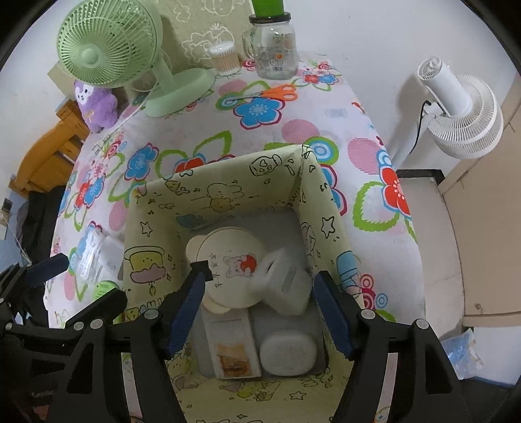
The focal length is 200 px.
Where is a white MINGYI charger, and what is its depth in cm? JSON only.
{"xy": [283, 285], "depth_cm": 15.4}
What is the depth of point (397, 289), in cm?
17.3
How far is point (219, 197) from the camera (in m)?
0.169
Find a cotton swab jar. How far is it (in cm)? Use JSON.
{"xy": [223, 53], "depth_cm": 29.9}
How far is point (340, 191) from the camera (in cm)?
22.2
